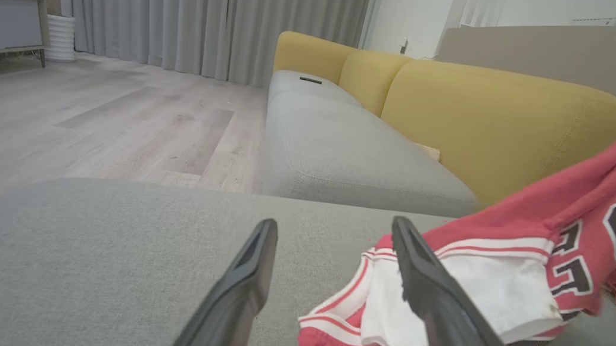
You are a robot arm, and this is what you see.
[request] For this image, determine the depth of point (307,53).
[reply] approximately 2.77 meters
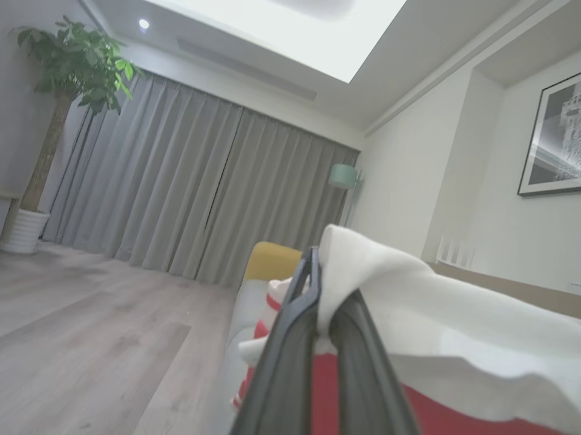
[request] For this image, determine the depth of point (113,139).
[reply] approximately 3.38 meters
